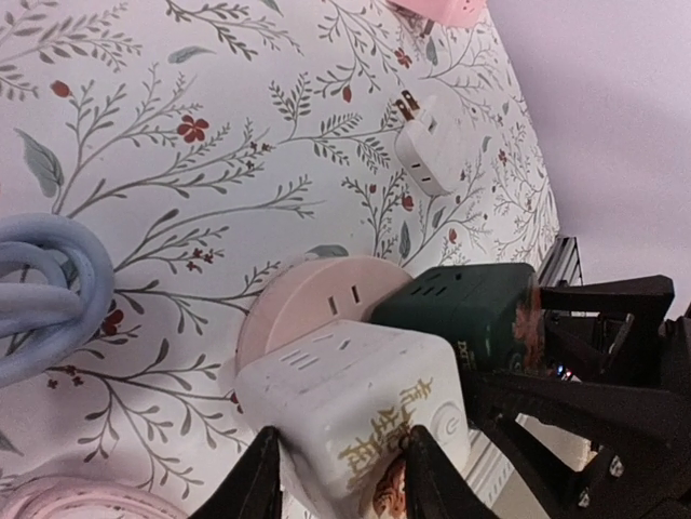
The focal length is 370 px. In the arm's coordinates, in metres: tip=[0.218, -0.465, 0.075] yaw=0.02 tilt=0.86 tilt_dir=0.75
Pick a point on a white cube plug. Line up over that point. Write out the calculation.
White cube plug: pixel (356, 411)
Spot straight below the gripper: (343, 445)
Offset right in the picture ≈ -0.004 m
Offset up in the picture ≈ 0.014 m
Picture right, in the arm's axes = (cos(yaw), sin(yaw)) = (cos(0.02), sin(0.02)) = (1.000, 0.020)
Picture up, in the arm's axes = (-sin(yaw), cos(yaw)) = (-0.020, 1.000)
Move = offset right × picture right + offset up × picture up = -0.004 × (1.000, 0.020) + 0.014 × (-0.020, 1.000) = (-0.004, 0.014) m
New position = tip + move = (0.218, -0.465) + (-0.004, 0.014) = (0.214, -0.451) m
Distance to move = √((-0.004)² + 0.014²) = 0.015 m
Already lined up (within 0.02 m)? 0.015 < 0.02, so yes
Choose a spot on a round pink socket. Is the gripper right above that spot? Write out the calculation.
Round pink socket: pixel (314, 297)
Spot straight below the gripper: (343, 445)
Offset right in the picture ≈ 0.025 m (measured in the arm's xy plane; from this camera angle, the point appears left of the landing spot)
Offset up in the picture ≈ 0.041 m
Picture right, in the arm's axes = (cos(yaw), sin(yaw)) = (cos(0.02), sin(0.02)) = (1.000, 0.020)
Picture up, in the arm's axes = (-sin(yaw), cos(yaw)) = (-0.020, 1.000)
Move = offset right × picture right + offset up × picture up = 0.025 × (1.000, 0.020) + 0.041 × (-0.020, 1.000) = (0.024, 0.042) m
New position = tip + move = (0.218, -0.465) + (0.024, 0.042) = (0.242, -0.423) m
Distance to move = √(0.024² + 0.042²) = 0.048 m
Lined up (within 0.02 m)? 0.048 ≥ 0.02, so no
